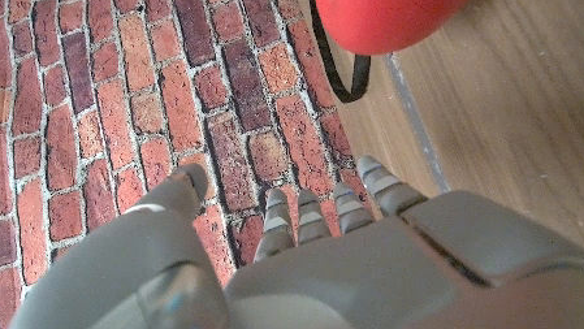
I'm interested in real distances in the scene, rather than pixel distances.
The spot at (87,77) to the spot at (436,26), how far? about 69.3 cm
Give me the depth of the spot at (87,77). about 59.4 cm
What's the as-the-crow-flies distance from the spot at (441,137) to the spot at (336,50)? about 23.8 cm
